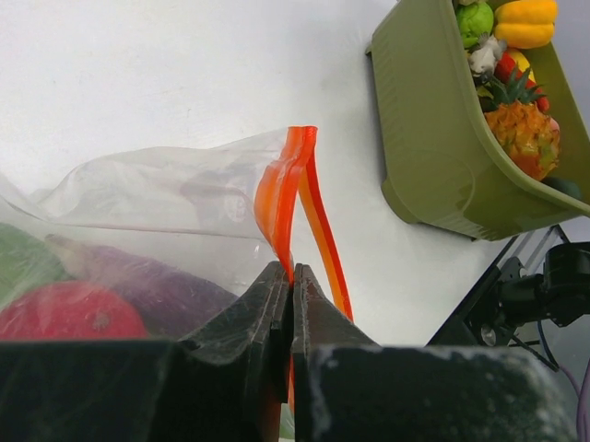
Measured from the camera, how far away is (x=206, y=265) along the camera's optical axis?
350 mm

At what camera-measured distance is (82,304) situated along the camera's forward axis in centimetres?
29.0

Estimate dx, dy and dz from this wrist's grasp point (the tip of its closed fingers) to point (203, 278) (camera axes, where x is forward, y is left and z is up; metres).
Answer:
(0.196, 0.078, -0.031)

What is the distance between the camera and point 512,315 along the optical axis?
0.557 metres

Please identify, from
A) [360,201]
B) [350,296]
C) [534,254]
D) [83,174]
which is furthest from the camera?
[534,254]

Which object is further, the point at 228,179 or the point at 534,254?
the point at 534,254

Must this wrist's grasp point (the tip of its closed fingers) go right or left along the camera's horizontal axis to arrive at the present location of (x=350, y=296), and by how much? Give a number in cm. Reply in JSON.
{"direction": "right", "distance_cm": 6.1}

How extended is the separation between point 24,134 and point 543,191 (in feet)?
1.552

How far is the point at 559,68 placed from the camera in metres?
0.588

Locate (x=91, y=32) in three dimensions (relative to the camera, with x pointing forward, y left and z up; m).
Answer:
(0.386, 0.194, 0.180)

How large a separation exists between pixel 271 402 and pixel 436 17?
50.3 centimetres

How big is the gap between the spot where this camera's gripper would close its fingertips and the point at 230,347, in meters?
0.077

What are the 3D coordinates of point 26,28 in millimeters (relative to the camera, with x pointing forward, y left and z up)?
(354, 234, 168)

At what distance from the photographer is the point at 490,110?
0.498m

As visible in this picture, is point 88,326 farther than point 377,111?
No

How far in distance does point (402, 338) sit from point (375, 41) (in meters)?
0.427

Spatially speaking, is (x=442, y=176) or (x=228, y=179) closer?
(x=228, y=179)

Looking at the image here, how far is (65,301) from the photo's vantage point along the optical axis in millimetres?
285

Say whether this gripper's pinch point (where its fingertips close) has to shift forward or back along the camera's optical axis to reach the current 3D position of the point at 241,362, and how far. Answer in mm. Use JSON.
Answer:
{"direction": "back", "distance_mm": 89}

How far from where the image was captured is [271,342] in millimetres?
86

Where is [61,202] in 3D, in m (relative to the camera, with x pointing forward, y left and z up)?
(0.312, 0.181, 0.015)

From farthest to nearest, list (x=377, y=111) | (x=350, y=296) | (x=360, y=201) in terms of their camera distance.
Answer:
(x=377, y=111), (x=360, y=201), (x=350, y=296)

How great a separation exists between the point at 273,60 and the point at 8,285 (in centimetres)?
38.2

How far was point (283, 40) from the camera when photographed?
53.5 cm

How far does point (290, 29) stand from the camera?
1.813 feet

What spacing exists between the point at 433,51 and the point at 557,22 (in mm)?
384

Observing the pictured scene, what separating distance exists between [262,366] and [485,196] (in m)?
0.423
